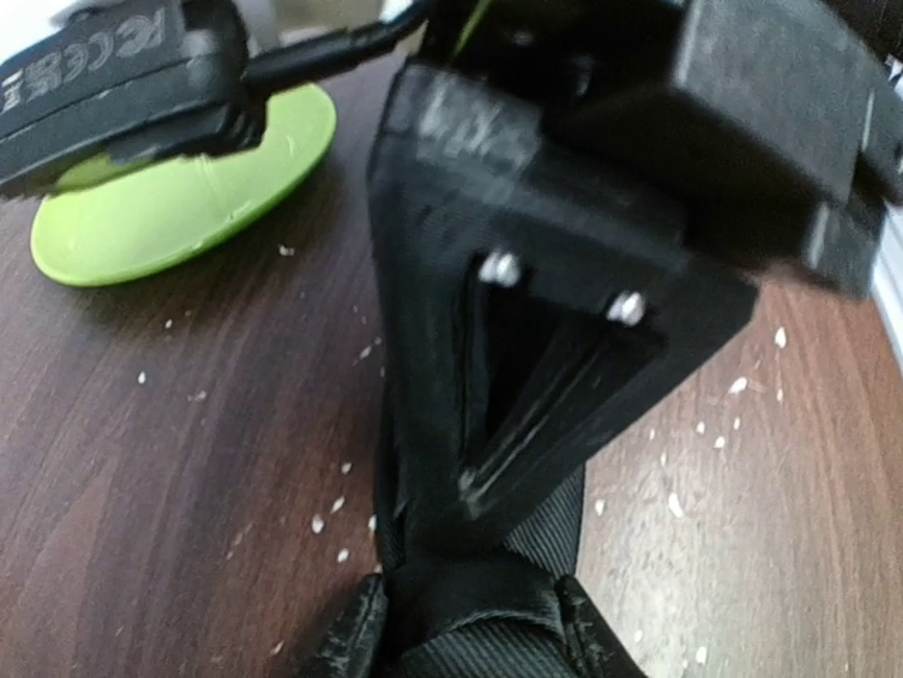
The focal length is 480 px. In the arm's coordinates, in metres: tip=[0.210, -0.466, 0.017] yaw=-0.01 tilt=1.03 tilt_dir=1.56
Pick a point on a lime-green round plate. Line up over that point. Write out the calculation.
Lime-green round plate: pixel (133, 226)
Going straight down, the gripper lands at: (468, 599)
Error right in the image ≈ -0.145 m
Error up in the image ≈ 0.130 m
Image right, in the arm's axes = (cos(yaw), sin(yaw)) = (cos(-0.01), sin(-0.01)) = (1.000, -0.010)
Image up, in the arm's axes = (-sin(yaw), cos(yaw)) = (0.010, 1.000)
Move = error right · image right + error up · image up = -0.145 · (1.000, -0.010) + 0.130 · (0.010, 1.000) = (-0.144, 0.131) m
Target = tip + move = (0.210, -0.466) + (-0.144, 0.131) = (0.066, -0.335) m
Length of the move = √((-0.144)² + 0.131²) = 0.195 m
Lined up before the move (within 0.02 m)? 0.195 ≥ 0.02, so no
